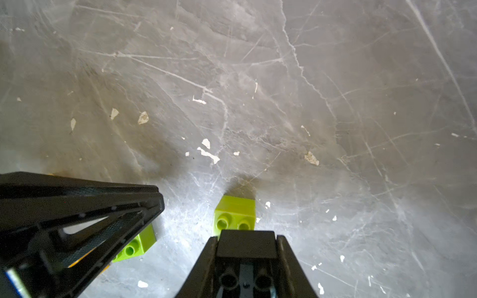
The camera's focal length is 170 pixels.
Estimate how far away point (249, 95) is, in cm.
16.5
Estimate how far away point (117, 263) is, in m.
0.171
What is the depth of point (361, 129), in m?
0.163
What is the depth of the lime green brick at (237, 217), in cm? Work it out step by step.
True size ≈ 3.2 cm
Edge pixels: (214, 215), (255, 219)
Apparent size = √((255 - 214)² + (219 - 215)²) = 41 px
Distance = focal length × true size / apparent size = 170 × 3.2 / 41 = 13.3 cm
